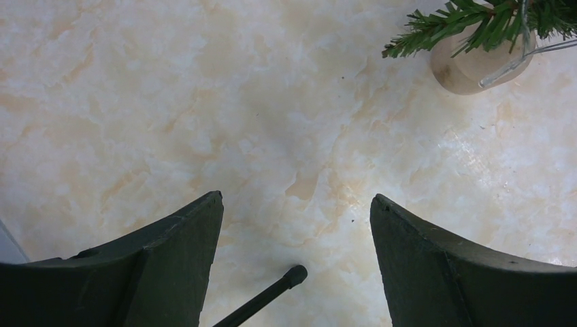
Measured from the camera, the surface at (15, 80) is 14.0 in away.
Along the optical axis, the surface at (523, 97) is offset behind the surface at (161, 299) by 8.8 in.
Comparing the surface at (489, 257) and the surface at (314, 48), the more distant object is the surface at (314, 48).
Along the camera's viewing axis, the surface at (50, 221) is 14.0 in out.
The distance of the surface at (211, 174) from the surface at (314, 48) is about 7.2 in.
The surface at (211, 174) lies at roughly 13.3 in from the camera.
